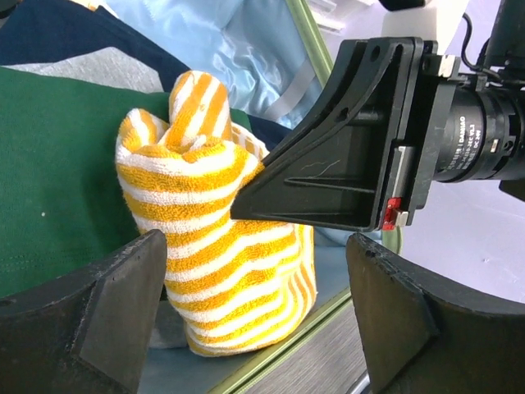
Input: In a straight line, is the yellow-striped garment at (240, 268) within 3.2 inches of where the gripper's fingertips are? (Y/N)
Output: Y
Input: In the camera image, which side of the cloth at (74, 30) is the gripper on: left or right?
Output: Right
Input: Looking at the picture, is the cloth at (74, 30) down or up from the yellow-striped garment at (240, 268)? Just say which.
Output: Up
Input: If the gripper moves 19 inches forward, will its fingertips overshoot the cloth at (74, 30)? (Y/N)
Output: Y
